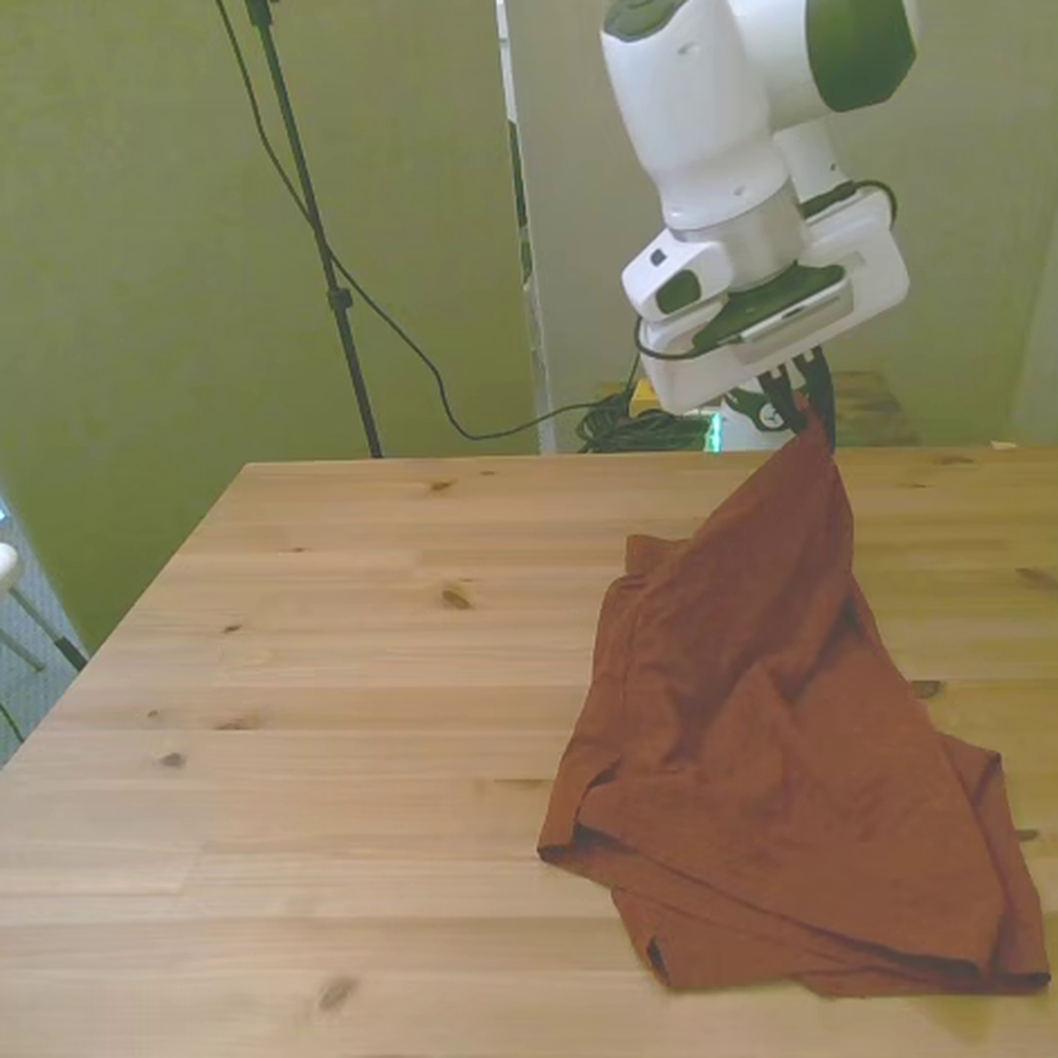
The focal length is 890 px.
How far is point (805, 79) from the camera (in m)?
0.566
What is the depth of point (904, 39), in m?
0.549
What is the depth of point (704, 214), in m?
0.559
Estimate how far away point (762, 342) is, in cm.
63.6
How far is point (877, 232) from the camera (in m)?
0.610
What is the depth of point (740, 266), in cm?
57.8
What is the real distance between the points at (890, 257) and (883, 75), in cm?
11.6
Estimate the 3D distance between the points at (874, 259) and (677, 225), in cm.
14.7
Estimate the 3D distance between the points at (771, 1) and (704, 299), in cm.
18.5
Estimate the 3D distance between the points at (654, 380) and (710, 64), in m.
0.205
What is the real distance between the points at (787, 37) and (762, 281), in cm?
14.8
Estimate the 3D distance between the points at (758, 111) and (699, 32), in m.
0.059
